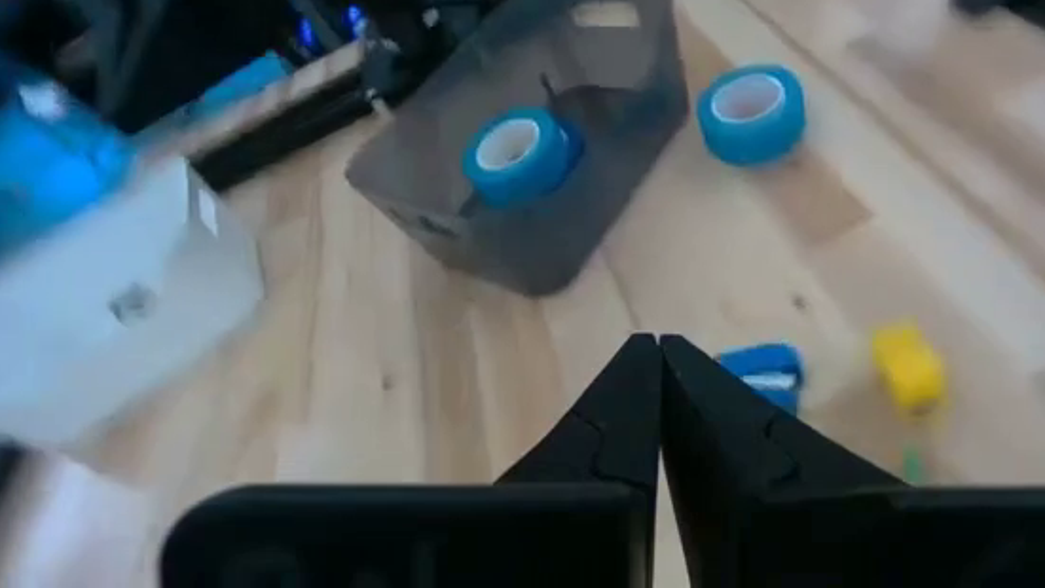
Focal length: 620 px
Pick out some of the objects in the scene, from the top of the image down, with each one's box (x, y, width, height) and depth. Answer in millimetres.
1. blue tape roll: [698, 64, 108, 101], 363 mm
2. blue tape roll: [463, 108, 115, 99], 353 mm
3. yellow block: [872, 324, 74, 89], 227 mm

